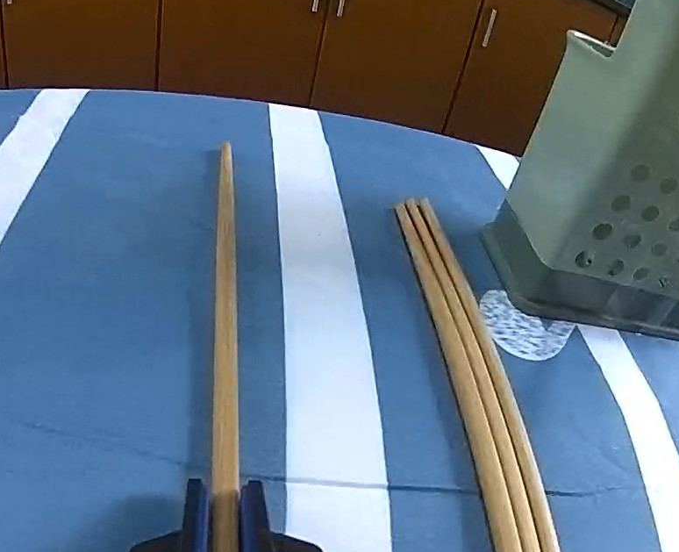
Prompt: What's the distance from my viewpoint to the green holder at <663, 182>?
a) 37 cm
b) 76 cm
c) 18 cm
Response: c)

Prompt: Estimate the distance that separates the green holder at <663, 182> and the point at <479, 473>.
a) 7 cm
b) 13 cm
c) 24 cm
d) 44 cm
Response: b)

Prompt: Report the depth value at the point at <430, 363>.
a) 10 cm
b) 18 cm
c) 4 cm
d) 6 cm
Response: b)

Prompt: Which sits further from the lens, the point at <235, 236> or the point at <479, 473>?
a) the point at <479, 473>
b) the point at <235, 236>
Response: b)

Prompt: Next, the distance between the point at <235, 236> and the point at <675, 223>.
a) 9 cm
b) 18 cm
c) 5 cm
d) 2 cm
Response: b)

